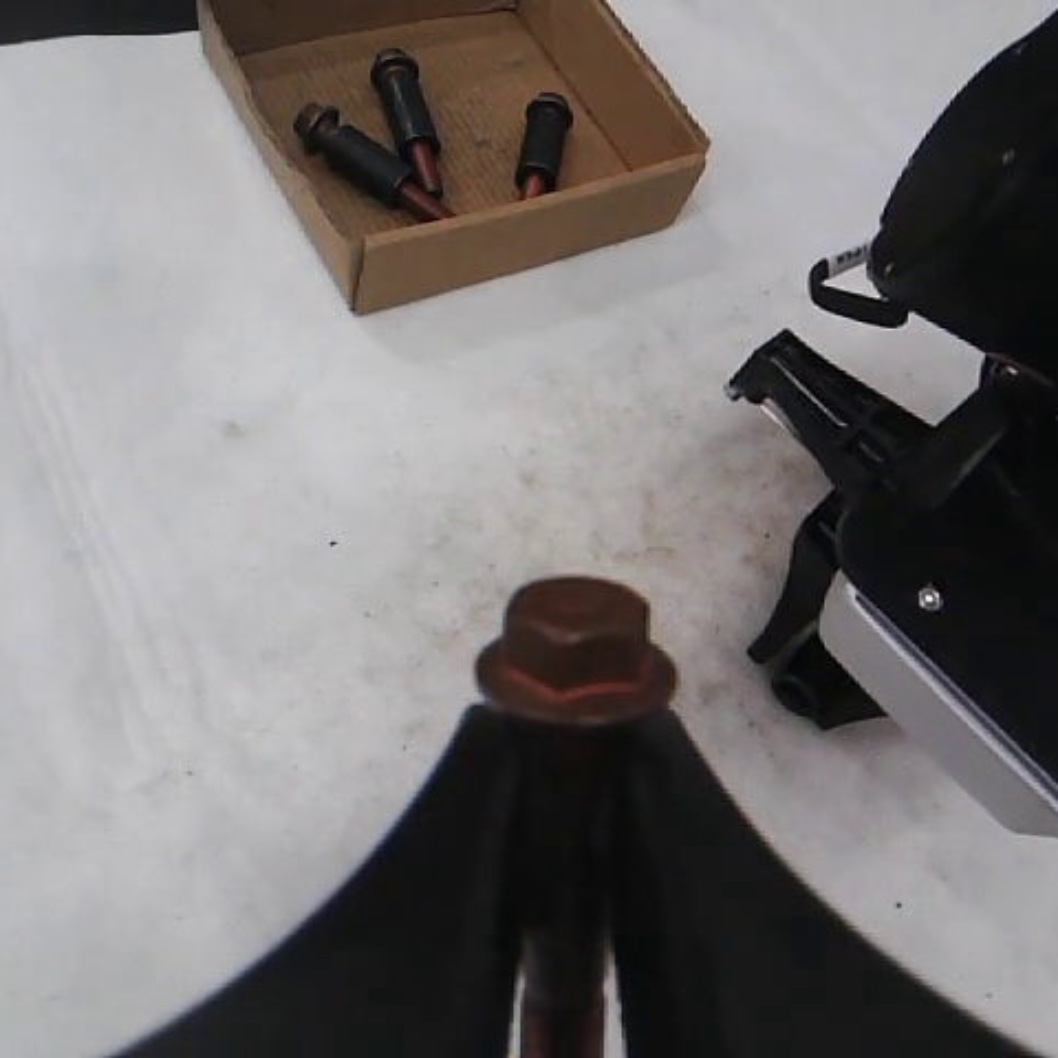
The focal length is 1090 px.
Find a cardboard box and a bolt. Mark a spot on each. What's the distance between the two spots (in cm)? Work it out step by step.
Cardboard box: pixel (283, 54), depth ≈ 47.0 cm
Bolt: pixel (576, 660), depth ≈ 10.3 cm
Gap across the image ≈ 23.2 cm
Depth gap = 47.0 − 10.3 = 36.7 cm
Distance = √(gap across the image² + depth gap²) = √(23.2² + 36.7²) = 43.4 cm
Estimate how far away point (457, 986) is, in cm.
6.8
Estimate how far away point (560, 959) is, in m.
0.110
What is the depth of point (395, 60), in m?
0.454
